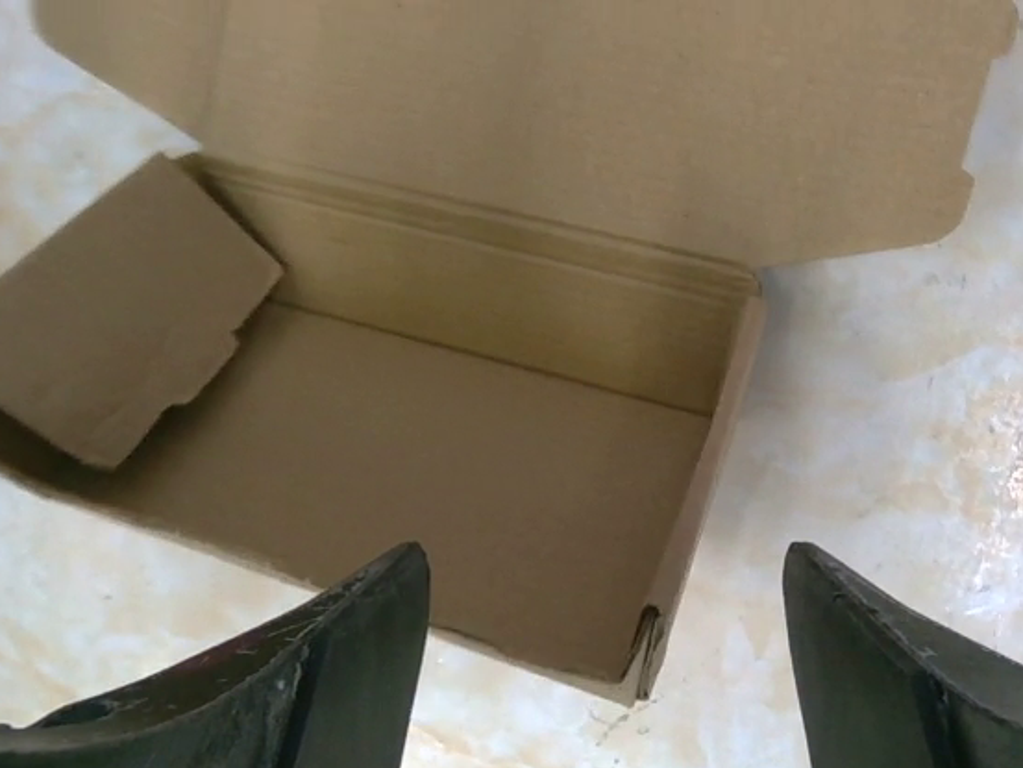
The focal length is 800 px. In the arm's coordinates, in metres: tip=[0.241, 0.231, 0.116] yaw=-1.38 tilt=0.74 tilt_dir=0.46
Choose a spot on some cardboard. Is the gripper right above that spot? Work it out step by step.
Cardboard: at (520, 174)
Going straight down, the gripper lands at: (674, 483)
Offset right in the picture ≈ -0.044 m
Offset up in the picture ≈ 0.083 m
Picture right, in the arm's axes = (cos(yaw), sin(yaw)) = (cos(-1.38), sin(-1.38)) = (0.190, -0.982)
Picture up, in the arm's axes = (-sin(yaw), cos(yaw)) = (0.982, 0.190)
Move = offset right × picture right + offset up × picture up = -0.044 × (0.190, -0.982) + 0.083 × (0.982, 0.190) = (0.073, 0.059) m
Target = tip + move = (0.241, 0.231) + (0.073, 0.059) = (0.314, 0.290) m
Length of the move = √(0.073² + 0.059²) = 0.094 m
Lined up (within 0.02 m)? 0.094 ≥ 0.02, so no
